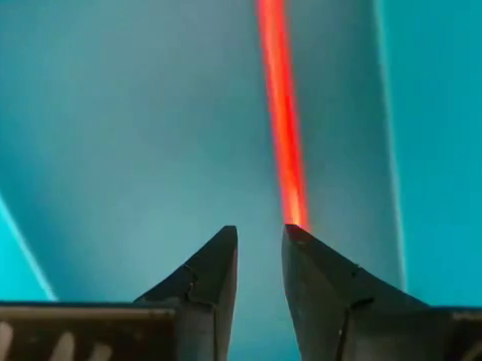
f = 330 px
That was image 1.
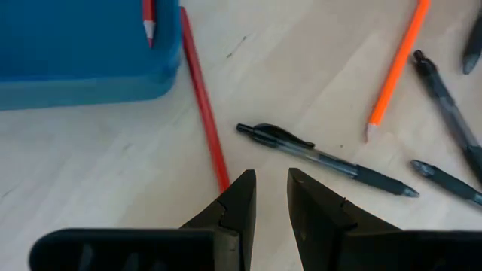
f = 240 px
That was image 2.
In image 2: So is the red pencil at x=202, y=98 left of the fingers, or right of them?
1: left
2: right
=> 1
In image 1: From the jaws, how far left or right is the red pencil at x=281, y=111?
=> Right 0.8 cm
